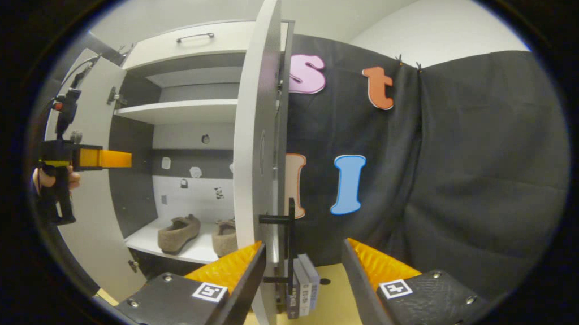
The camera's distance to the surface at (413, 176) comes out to 78 centimetres.
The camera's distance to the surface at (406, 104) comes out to 76 centimetres.
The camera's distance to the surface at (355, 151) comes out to 75 centimetres.
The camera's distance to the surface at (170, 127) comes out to 59 centimetres.
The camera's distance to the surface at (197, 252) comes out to 42 centimetres.
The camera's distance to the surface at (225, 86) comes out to 62 centimetres.
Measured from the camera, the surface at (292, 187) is 74 centimetres away.
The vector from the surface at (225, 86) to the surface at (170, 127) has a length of 28 centimetres.
